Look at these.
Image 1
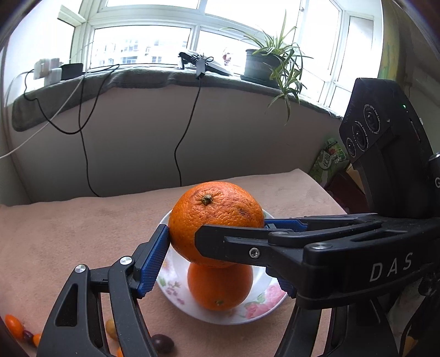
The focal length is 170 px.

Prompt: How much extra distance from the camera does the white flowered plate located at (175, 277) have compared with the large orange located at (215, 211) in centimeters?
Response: The white flowered plate located at (175, 277) is farther from the camera than the large orange located at (215, 211) by 5.7 cm.

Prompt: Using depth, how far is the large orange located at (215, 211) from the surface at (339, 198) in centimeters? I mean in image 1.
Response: Between the large orange located at (215, 211) and the surface at (339, 198), the distance is 85.3 cm.

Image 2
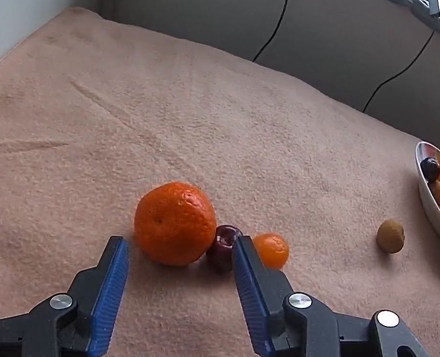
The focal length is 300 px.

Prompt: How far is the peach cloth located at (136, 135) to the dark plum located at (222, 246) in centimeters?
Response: The distance from the peach cloth located at (136, 135) to the dark plum located at (222, 246) is 9.9 cm.

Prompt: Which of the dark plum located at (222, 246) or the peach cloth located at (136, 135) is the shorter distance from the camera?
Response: Between the dark plum located at (222, 246) and the peach cloth located at (136, 135), the one that comes first in depth is the dark plum.

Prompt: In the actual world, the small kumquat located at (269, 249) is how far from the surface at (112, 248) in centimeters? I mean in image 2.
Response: The vector from the small kumquat located at (269, 249) to the surface at (112, 248) has a length of 8.7 cm.

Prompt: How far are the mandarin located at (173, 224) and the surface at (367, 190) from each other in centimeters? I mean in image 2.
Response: The actual distance between the mandarin located at (173, 224) and the surface at (367, 190) is close to 20.6 cm.

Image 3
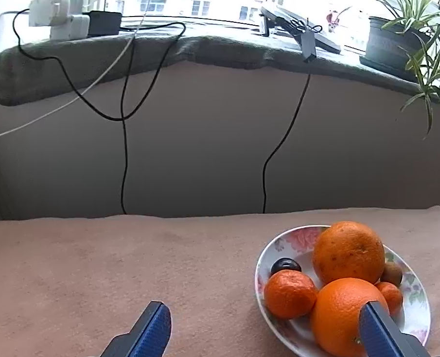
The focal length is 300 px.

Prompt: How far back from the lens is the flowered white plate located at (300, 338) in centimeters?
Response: The depth of the flowered white plate located at (300, 338) is 20.7 cm.

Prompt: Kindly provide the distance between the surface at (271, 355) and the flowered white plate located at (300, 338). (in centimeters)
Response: Between the surface at (271, 355) and the flowered white plate located at (300, 338), the distance is 2.9 cm.

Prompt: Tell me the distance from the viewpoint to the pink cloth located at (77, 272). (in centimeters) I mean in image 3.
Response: The camera is separated from the pink cloth located at (77, 272) by 26.5 cm.

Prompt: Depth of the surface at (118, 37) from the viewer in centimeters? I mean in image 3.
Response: The distance between the lens and the surface at (118, 37) is 37.6 cm.

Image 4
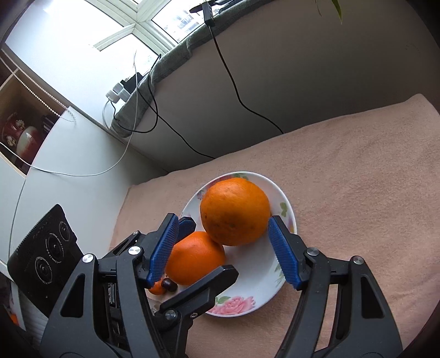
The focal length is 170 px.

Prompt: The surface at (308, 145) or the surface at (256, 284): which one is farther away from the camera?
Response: When the surface at (308, 145) and the surface at (256, 284) are compared by camera distance, the farther is the surface at (308, 145).

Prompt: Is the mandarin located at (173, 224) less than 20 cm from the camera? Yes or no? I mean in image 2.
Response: Yes

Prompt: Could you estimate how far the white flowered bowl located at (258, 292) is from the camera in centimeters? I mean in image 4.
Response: As far as I can tell, the white flowered bowl located at (258, 292) is 13.3 cm from the camera.

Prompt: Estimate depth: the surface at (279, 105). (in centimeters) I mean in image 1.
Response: The surface at (279, 105) sits 46.0 cm from the camera.

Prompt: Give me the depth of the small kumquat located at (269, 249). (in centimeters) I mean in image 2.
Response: From where the picture was taken, the small kumquat located at (269, 249) is about 15.9 cm away.

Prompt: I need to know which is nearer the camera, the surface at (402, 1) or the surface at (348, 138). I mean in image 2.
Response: Comparing how far the surface at (402, 1) and the surface at (348, 138) are from the camera, the nearer is the surface at (348, 138).

